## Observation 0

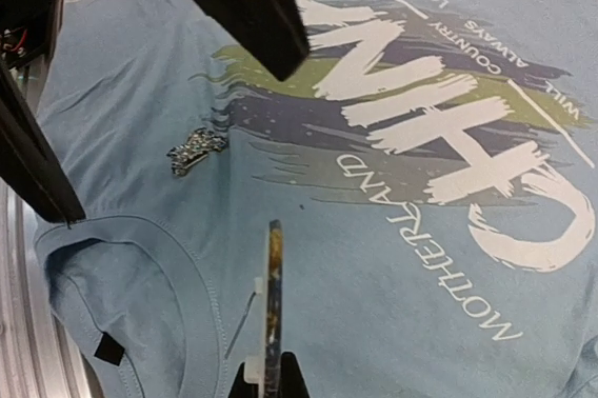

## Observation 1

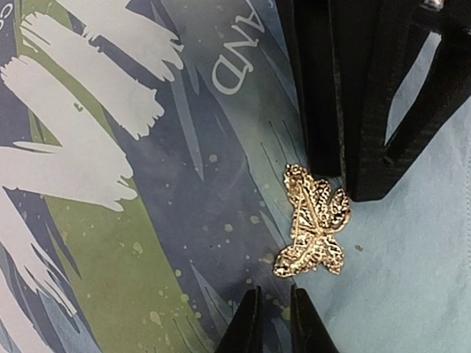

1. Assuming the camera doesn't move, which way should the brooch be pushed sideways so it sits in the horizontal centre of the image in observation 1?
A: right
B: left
B
